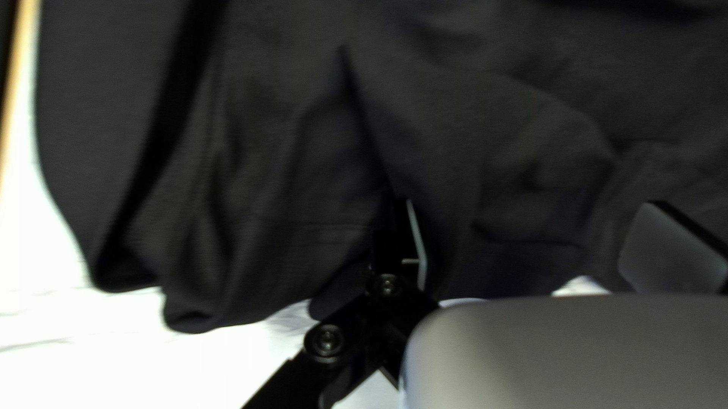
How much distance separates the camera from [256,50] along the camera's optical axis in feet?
0.451

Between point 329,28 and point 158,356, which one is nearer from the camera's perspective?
point 329,28

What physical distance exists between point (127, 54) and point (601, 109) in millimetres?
194

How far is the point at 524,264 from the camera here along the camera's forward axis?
0.206 metres

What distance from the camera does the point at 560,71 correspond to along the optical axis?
0.171m

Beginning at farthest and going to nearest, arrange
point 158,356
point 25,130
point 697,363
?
point 158,356
point 25,130
point 697,363

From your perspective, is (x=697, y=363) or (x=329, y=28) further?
(x=329, y=28)

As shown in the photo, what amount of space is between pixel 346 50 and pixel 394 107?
0.027 m

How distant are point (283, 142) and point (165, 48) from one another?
0.157ft

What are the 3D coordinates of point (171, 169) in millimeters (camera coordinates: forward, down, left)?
(140, -13, 64)

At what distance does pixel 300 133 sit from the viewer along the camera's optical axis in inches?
5.86

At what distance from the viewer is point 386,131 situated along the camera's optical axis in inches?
6.04

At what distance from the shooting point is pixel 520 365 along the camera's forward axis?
65 mm

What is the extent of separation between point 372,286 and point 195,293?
8.3 cm

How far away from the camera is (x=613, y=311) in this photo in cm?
7.4

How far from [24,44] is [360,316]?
134mm

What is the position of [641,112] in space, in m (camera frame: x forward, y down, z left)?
(0.193, -0.045, -0.138)

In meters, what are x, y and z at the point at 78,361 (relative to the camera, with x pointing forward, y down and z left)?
(0.194, 0.076, 0.134)

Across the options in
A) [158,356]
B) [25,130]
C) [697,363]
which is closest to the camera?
[697,363]

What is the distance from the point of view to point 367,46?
0.469ft

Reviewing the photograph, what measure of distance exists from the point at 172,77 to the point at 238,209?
0.168ft

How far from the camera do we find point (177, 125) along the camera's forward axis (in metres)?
0.138

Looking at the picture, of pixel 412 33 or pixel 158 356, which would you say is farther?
pixel 158 356
